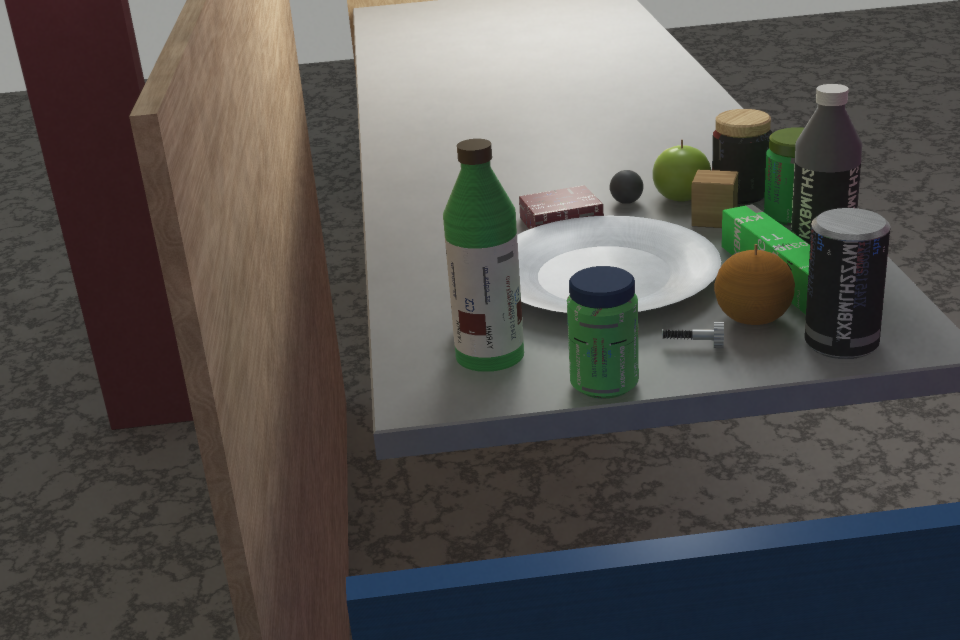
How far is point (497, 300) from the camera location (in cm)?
108.4

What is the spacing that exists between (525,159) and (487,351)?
0.55 metres

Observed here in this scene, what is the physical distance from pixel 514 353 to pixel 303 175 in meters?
1.27

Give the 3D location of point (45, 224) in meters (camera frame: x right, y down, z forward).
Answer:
(-1.439, -0.316, 4.032)

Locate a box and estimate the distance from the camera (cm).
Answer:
(559, 206), 137.7 cm

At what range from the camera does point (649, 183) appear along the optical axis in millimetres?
1497

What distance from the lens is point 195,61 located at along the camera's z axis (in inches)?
43.20

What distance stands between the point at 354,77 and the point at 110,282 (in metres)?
2.83

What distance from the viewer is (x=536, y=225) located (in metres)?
1.36

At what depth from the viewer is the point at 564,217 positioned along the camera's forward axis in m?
1.37

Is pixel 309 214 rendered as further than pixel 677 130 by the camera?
Yes

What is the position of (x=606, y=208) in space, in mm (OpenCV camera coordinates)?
(149, -132, 1436)

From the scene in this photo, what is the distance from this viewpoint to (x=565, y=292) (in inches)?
48.77

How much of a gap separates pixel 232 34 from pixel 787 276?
2.285 ft

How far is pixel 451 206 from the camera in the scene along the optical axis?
3.480ft

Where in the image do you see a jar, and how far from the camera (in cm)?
(603, 331), 102.2 cm

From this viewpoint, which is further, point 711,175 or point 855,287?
point 711,175

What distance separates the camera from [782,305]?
3.699 ft
